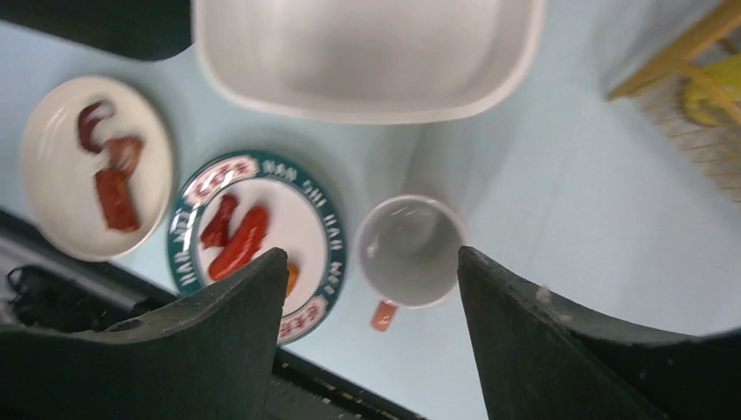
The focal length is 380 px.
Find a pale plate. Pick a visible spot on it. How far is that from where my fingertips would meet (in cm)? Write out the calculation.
Where the fingertips would meet: at (372, 254), depth ≈ 14.9 cm
Pale plate: at (60, 166), depth ≈ 43.6 cm
Forward = object depth - fingertip depth = 43.6 - 14.9 = 28.7 cm
Right of the fingertips ≈ -36.6 cm
Down from the fingertips ≈ -7.0 cm
Straight-line distance = √(forward² + right² + down²) = √(28.7² + (-36.6)² + (-7.0)²) = 47.0 cm
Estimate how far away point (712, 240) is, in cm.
31.4
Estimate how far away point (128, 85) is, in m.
0.423
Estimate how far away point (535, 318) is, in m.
0.081
